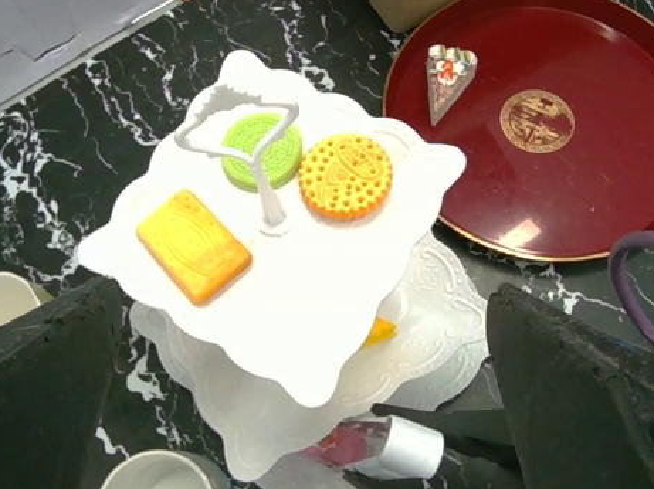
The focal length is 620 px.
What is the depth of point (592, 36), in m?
0.631
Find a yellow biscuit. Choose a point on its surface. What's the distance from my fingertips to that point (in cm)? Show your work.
Where the fingertips would meet: pixel (301, 288), depth ≈ 14.9 cm
Yellow biscuit: pixel (199, 251), depth ≈ 30.3 cm
Ahead = object depth − fingertip depth = 30.3 − 14.9 = 15.4 cm
Right of the fingertips ≈ -5.3 cm
Down from the fingertips ≈ 0.0 cm
Distance = √(ahead² + right² + down²) = √(15.4² + (-5.3)² + 0.0²) = 16.3 cm
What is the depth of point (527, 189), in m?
0.576
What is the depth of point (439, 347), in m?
0.397
